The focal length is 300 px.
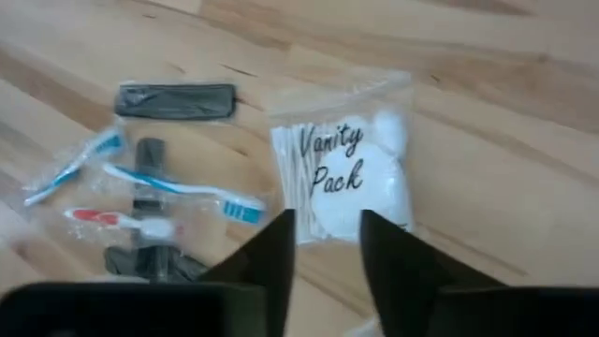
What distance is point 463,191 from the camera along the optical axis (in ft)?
0.563

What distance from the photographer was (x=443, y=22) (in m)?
0.175

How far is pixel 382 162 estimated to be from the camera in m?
0.173

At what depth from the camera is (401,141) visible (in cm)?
17.5

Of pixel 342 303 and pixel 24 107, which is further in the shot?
pixel 24 107

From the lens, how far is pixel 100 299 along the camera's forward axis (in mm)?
36

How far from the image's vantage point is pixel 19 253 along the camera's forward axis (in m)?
0.349

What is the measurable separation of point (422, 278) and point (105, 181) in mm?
309

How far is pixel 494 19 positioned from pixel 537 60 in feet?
0.104

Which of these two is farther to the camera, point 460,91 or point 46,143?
point 46,143

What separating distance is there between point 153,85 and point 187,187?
0.319 feet

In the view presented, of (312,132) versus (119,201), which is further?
(119,201)

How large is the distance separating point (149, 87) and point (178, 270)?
0.158 m

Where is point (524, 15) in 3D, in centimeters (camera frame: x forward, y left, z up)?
(16.0, -11.9, 8.2)

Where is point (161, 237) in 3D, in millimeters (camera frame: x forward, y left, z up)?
(250, 114, -56)

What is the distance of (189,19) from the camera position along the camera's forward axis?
247mm

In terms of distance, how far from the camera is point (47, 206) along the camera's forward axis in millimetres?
326
